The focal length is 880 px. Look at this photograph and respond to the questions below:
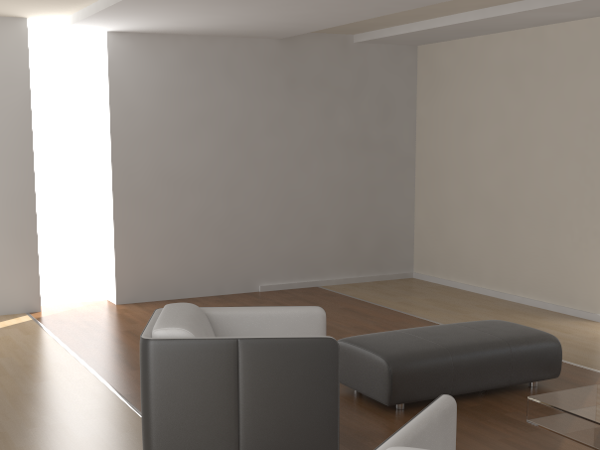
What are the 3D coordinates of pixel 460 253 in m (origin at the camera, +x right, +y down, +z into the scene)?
(1.64, 0.30, 9.09)

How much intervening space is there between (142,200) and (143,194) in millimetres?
57

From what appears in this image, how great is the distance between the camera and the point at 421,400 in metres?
5.22

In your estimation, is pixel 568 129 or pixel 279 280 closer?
pixel 568 129

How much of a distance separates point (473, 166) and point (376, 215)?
1221 mm

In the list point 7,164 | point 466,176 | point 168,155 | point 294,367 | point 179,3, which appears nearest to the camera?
point 294,367

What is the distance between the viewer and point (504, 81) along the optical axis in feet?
27.6

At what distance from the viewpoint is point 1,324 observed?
7.37 m

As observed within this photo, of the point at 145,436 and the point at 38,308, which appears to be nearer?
the point at 145,436

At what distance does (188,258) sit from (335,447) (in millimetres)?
4745

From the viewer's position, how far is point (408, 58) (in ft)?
31.3

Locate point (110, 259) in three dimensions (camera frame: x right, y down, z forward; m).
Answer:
(-1.80, 0.33, 8.32)

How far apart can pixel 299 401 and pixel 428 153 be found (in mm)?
5881

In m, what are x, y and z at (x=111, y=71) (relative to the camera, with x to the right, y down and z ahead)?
(-1.71, -1.40, 8.05)

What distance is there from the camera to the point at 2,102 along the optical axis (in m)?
7.62

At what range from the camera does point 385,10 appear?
688cm

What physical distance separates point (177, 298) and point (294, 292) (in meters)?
1.20

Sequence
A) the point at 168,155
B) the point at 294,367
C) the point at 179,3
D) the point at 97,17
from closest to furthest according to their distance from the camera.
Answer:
the point at 294,367 < the point at 179,3 < the point at 97,17 < the point at 168,155

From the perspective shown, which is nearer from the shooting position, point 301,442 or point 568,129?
point 301,442

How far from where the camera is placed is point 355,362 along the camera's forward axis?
5.21 meters

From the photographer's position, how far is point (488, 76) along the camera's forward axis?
8.61 m

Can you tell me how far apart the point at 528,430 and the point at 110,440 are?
222 centimetres

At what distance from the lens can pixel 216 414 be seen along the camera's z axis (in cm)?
398
